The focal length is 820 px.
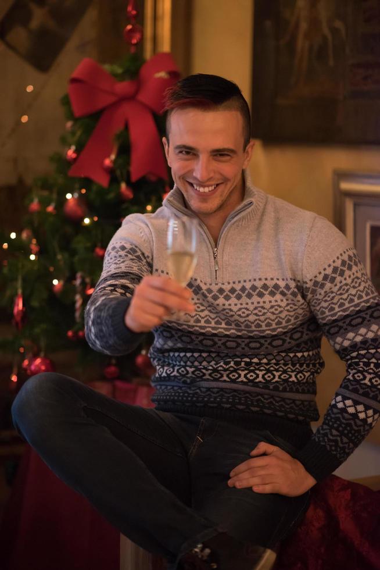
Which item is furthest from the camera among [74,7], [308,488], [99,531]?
[74,7]

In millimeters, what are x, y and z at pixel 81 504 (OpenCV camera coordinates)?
(-344, 696, 2592)

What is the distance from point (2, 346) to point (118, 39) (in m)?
1.55

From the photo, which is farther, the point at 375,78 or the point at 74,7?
the point at 74,7

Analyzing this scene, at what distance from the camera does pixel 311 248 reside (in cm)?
201

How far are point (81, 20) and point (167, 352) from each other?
2.18 m

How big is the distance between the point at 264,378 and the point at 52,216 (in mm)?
1376

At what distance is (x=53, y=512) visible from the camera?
8.75 feet

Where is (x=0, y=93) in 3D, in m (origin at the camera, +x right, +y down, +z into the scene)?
(-0.87, -0.88, 3.75)

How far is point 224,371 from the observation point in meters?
2.03

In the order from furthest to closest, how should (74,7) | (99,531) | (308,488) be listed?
(74,7)
(99,531)
(308,488)

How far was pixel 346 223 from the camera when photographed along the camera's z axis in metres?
3.03

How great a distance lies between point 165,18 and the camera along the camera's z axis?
3676 millimetres

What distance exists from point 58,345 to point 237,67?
1.41m

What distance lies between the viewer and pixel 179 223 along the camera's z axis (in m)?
1.54

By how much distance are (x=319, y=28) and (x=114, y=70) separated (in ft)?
2.59

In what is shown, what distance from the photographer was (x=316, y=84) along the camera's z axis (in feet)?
10.2

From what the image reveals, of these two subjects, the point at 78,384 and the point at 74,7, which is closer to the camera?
the point at 78,384

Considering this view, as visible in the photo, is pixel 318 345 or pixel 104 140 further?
pixel 104 140

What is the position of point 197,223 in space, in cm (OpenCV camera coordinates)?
(2, -16, 210)

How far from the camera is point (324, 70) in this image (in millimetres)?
3066

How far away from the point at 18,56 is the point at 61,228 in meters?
1.09

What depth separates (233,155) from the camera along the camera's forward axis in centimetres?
208
